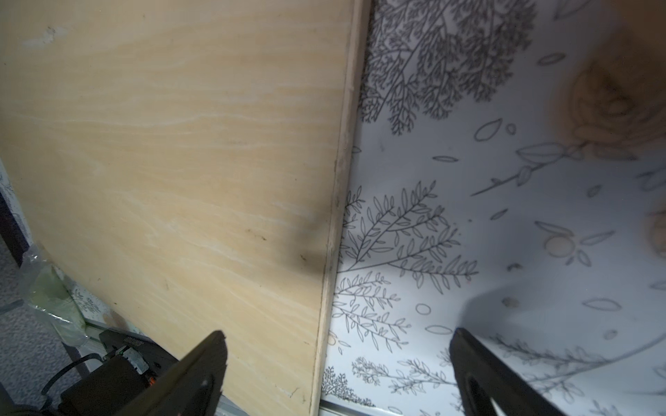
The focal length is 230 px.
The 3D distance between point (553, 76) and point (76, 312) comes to 0.566 meters.
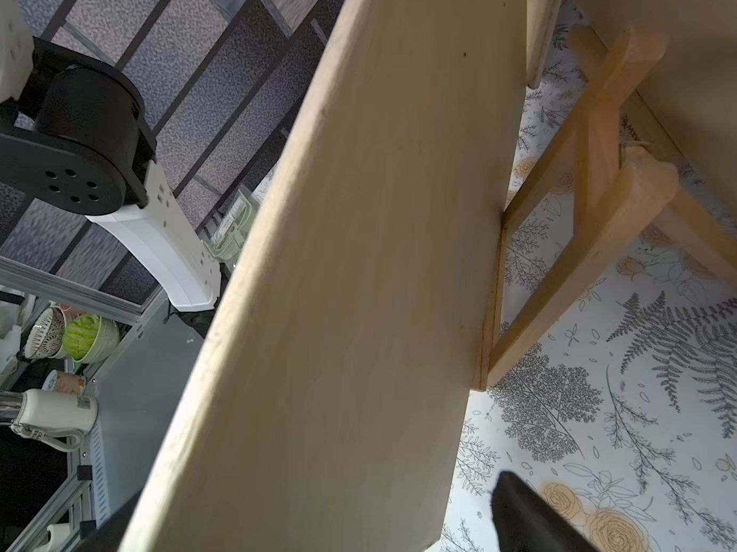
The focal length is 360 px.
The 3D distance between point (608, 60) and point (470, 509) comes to 0.345 meters.
